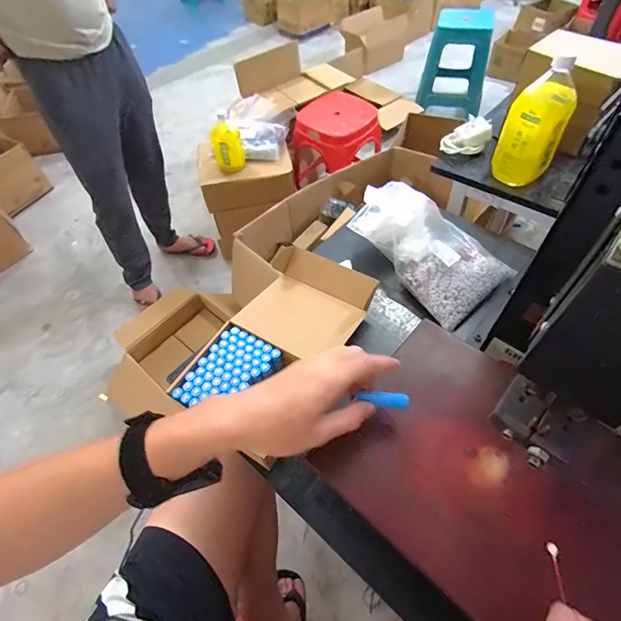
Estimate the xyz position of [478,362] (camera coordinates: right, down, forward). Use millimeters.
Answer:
(181, 56, 405)

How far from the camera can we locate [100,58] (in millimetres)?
1038

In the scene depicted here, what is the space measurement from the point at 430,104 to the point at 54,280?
222.5 centimetres

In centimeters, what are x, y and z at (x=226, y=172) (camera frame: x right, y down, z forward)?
(-31.5, -52.1, 141.4)

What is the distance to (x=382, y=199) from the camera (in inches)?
25.76

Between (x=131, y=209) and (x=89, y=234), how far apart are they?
1.739 ft

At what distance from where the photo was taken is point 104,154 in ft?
4.175

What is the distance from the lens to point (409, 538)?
31.3 centimetres

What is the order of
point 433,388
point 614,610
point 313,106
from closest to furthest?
point 614,610 < point 433,388 < point 313,106

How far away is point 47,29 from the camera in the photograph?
1046mm

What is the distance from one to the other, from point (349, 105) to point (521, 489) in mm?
1505

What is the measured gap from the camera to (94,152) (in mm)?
1262

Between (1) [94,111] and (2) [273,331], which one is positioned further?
(1) [94,111]

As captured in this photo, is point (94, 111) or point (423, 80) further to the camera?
point (423, 80)

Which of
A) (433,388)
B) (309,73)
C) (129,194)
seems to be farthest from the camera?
(309,73)

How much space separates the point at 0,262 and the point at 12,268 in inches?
2.13

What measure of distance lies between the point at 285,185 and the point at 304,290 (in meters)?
0.979

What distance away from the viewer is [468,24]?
190.9 cm

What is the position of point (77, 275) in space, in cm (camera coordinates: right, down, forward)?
(-102.9, -15.5, 165.5)

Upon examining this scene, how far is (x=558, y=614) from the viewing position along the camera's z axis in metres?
0.239

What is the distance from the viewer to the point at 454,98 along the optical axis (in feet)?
7.388

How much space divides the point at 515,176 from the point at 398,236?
255 millimetres

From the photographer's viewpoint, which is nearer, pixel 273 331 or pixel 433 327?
pixel 433 327
